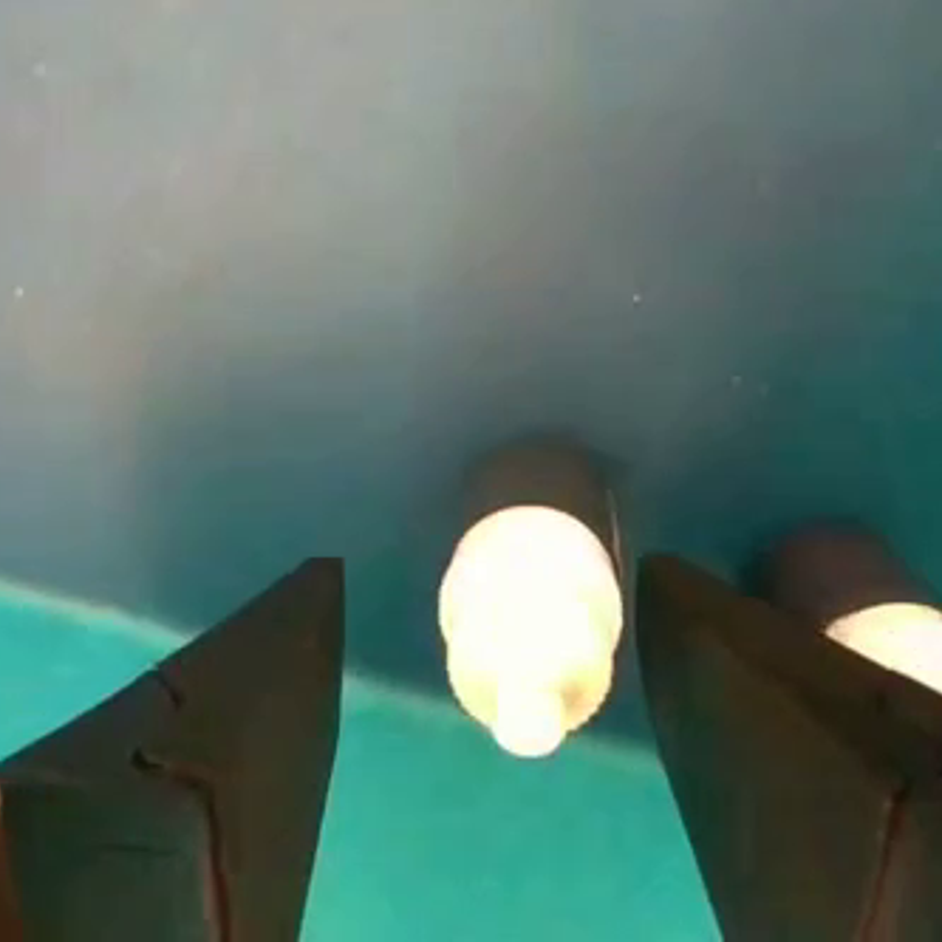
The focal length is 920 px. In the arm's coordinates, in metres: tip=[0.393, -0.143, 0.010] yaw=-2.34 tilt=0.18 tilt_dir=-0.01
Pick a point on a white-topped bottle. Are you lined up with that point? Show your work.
White-topped bottle: at (527, 618)
Where the gripper would land: (498, 601)
Error right in the image ≈ 0.003 m
Error up in the image ≈ 0.008 m
Image right, in the arm's axes = (cos(yaw), sin(yaw)) = (cos(-2.34), sin(-2.34)) = (-0.696, -0.718)
Image up, in the arm's axes = (-sin(yaw), cos(yaw)) = (0.718, -0.696)
Move = error right × image right + error up × image up = 0.003 × (-0.696, -0.718) + 0.008 × (0.718, -0.696) = (0.004, -0.008) m
Goal = tip + move = (0.393, -0.143) + (0.004, -0.008) = (0.397, -0.151) m
Length of the move = √(0.004² + (-0.008)²) = 0.009 m
Lined up (within 0.02 m)? 0.009 < 0.02, so yes
